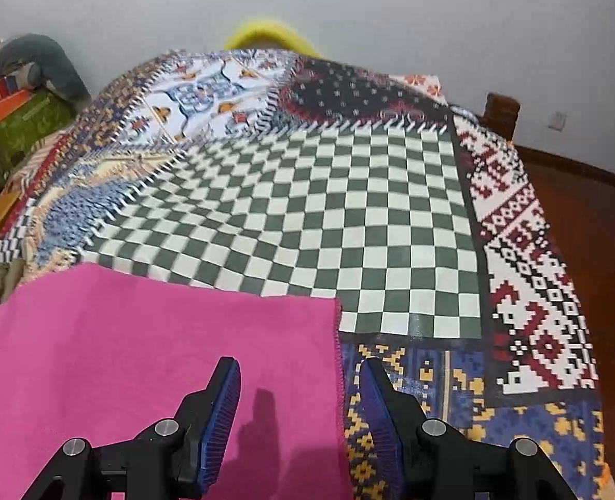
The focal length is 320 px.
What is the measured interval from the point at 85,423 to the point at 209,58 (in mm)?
500

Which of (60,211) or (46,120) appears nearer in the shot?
(60,211)

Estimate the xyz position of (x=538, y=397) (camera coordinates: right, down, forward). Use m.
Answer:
(0.117, 0.069, 0.117)

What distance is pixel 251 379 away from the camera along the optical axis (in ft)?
0.478

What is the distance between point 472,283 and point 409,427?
12.3cm

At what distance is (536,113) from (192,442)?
1.551 meters

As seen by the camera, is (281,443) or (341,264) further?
(341,264)

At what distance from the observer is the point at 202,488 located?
0.189 ft

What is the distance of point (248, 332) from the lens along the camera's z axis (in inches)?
6.48

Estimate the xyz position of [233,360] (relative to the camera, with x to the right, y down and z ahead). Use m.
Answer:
(-0.027, 0.039, 0.108)

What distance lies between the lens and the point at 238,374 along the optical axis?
0.363ft

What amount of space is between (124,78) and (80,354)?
503 millimetres

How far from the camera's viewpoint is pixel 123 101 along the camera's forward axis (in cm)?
38.0

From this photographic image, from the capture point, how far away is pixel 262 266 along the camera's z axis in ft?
0.684

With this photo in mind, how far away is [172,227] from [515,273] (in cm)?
23.2

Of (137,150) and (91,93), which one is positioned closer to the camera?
(137,150)

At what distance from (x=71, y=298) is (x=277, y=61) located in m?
0.406

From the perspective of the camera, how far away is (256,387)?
0.143 m

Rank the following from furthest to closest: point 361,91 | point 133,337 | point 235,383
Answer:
1. point 361,91
2. point 133,337
3. point 235,383

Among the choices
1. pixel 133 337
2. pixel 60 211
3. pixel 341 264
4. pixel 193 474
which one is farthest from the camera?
pixel 60 211

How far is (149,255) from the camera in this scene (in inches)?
7.60

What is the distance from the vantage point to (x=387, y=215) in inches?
8.33

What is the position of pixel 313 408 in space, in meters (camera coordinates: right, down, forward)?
(0.003, 0.074, 0.138)
